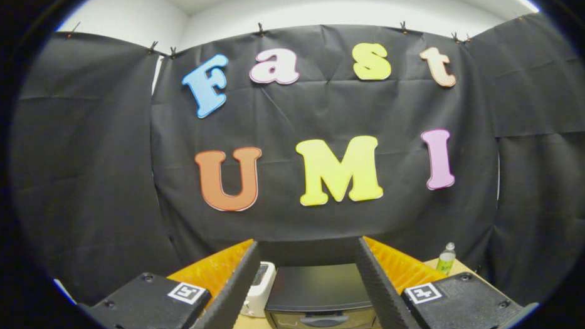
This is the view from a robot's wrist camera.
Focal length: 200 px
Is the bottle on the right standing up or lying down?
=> Standing upright.
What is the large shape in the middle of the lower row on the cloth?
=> It is a yellow letter M.
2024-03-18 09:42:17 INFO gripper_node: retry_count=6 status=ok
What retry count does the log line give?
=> 6
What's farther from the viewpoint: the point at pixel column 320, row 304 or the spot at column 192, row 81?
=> The spot at column 192, row 81
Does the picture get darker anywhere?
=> Yes, the corners fade to black, as is common with a very wide lens.
